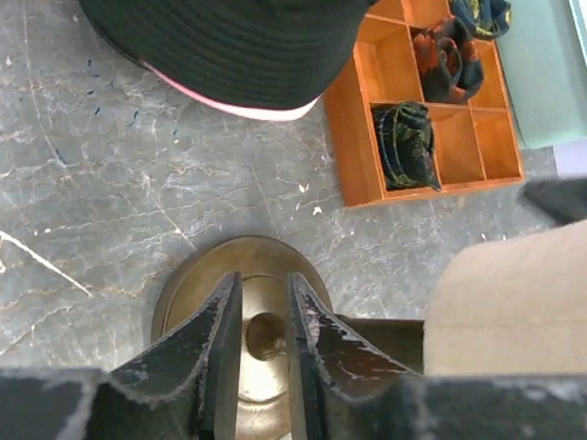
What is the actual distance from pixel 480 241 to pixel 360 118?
263 mm

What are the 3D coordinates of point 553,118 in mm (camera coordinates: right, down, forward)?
(304, -120, 565)

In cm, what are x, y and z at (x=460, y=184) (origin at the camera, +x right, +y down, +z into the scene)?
(17.0, -3.6, 49.2)

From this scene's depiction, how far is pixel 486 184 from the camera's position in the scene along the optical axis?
0.523 metres

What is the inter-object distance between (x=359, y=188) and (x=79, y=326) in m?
0.261

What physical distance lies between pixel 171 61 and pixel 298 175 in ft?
0.589

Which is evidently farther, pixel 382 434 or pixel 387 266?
pixel 387 266

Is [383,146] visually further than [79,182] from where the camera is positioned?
Yes

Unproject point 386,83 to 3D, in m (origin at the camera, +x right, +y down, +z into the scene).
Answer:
(0.095, -0.142, 0.493)

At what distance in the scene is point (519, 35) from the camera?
57.4 cm

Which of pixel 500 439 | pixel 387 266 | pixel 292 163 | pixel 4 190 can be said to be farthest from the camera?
pixel 387 266

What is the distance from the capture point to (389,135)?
16.71 inches

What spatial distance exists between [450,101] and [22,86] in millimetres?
392

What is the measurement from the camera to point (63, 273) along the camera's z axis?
29.4 cm

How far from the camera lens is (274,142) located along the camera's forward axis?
0.414m

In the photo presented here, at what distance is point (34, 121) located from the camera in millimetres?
296

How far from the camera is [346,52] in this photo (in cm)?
33.0

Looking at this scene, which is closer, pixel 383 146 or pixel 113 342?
pixel 113 342

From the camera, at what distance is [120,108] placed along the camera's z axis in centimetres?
33.3

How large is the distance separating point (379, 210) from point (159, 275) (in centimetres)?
24.2

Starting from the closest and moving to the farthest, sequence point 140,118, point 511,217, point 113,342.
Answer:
point 113,342
point 140,118
point 511,217

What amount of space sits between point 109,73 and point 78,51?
25mm

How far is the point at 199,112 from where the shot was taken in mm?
372
